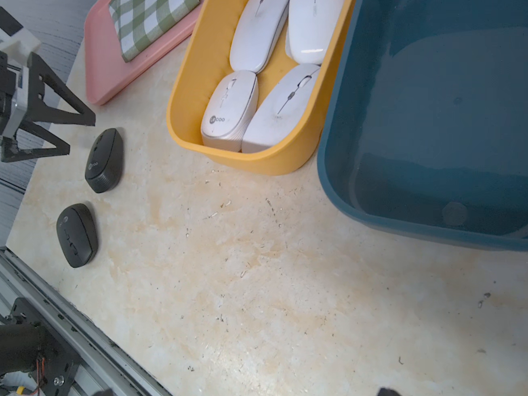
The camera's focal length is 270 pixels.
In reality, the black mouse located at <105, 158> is 5cm wide.
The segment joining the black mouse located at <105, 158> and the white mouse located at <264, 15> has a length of 26cm.
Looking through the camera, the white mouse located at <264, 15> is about 29cm away.
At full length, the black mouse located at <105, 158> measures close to 9cm.
